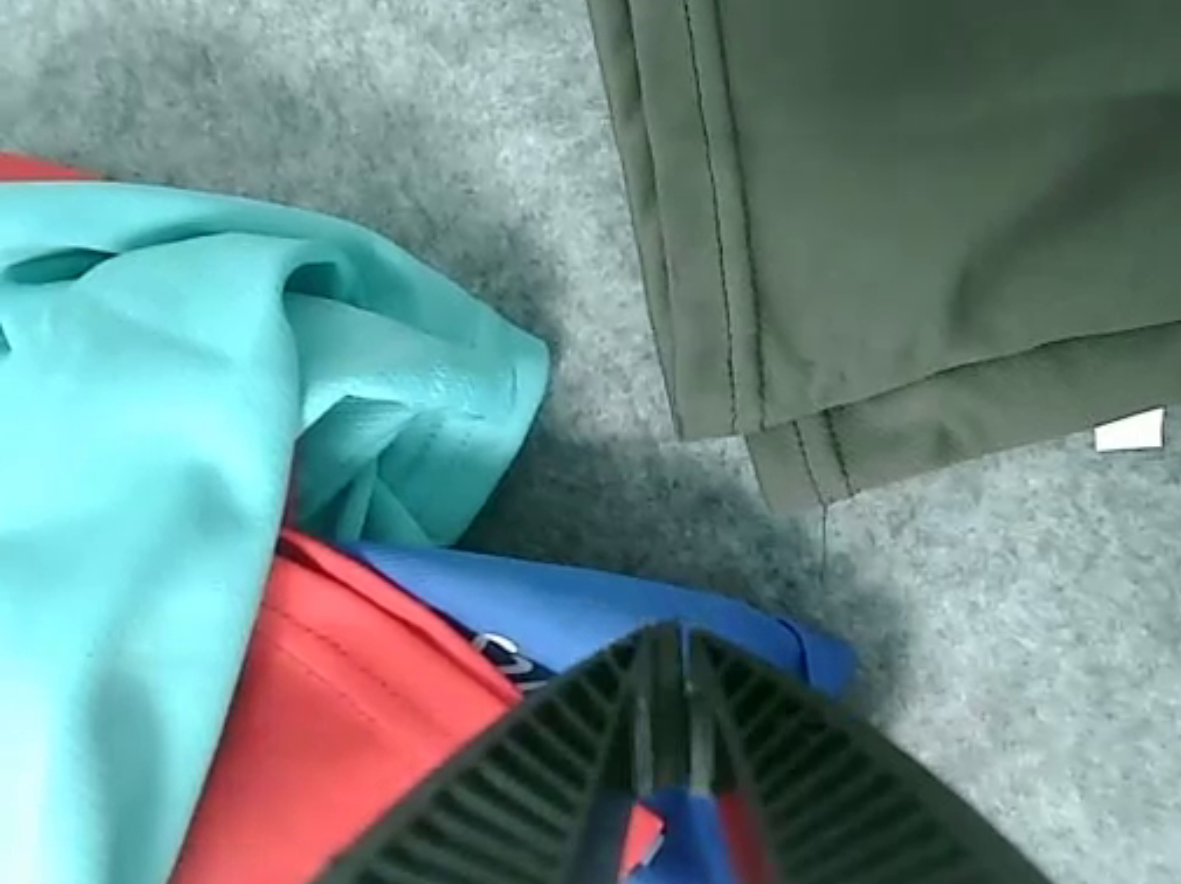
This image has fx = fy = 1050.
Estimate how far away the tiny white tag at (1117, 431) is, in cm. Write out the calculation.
Actual size ~ 1.4 cm
Endpoints: (1092, 433), (1162, 428)
Apparent size = sqrt((1162 - 1092)**2 + (433 - 428)**2) = 70 px
Depth = focal length * actual size / apparent size = 1050 * 1.4 / 70 = 21.0 cm
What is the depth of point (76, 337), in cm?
17.5
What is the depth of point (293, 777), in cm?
19.1
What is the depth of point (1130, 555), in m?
0.233
